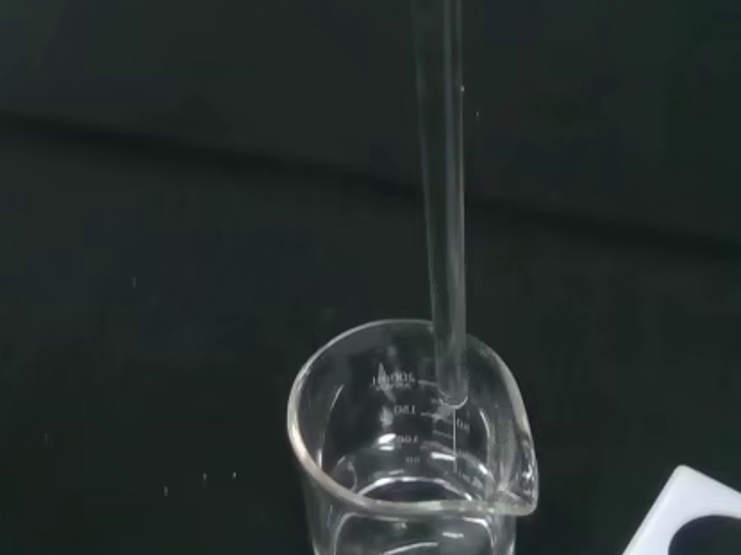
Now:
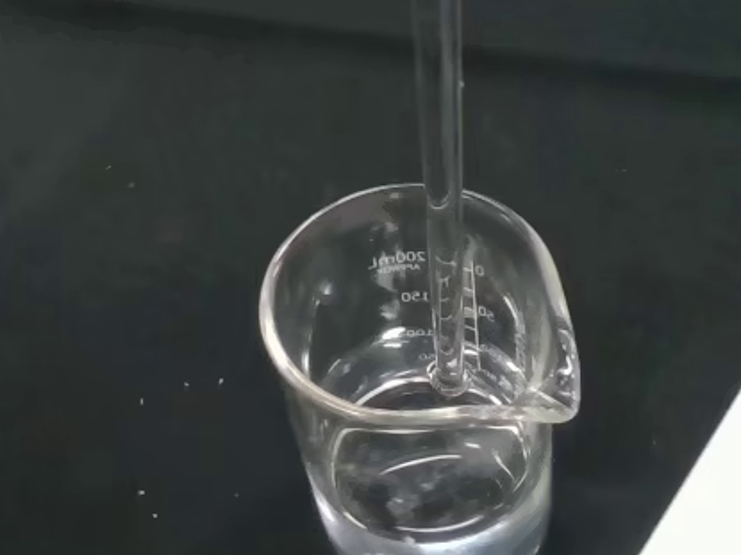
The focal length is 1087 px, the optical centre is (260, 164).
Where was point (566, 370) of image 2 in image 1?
[528, 474]
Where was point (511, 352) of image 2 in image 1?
[483, 458]
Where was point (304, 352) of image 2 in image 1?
[319, 449]
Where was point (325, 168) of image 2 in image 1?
[322, 292]
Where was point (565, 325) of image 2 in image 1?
[527, 438]
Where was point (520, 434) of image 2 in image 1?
[489, 526]
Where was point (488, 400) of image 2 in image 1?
[463, 497]
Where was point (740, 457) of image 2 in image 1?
[659, 546]
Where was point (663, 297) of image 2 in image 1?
[605, 415]
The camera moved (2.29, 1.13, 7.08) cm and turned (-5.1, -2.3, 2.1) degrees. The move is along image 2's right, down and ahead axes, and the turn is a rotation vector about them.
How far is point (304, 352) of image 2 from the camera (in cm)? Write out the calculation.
In image 1: (319, 449)
Lens distortion: small
Without the rotation = (319, 449) rotated by (5.1, 2.3, -2.1) degrees = (370, 345)
Disparity in x = 370 - 304 = 66 px
Pixels from centre = 370 - 260 = 110 px
Depth = (focal length * move right - pixels from centre * move ahead) / disparity = (1087 * 2.29 - 110 * 7.08) / 66 = (2489.23 - 778.8) / 66 = 1710.43 / 66 = 25.9 cm
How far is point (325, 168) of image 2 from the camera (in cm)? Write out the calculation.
In image 1: (322, 292)
Lens distortion: small
Without the rotation = (322, 292) rotated by (5.1, 2.3, -2.1) degrees = (368, 192)
Disparity in x = 368 - 325 = 43 px
Pixels from centre = 368 - 260 = 108 px
Depth = (focal length * move right - pixels from centre * move ahead) / disparity = (1087 * 2.29 - 108 * 7.08) / 43 = (2489.23 - 764.64) / 43 = 1724.59 / 43 = 40.1 cm
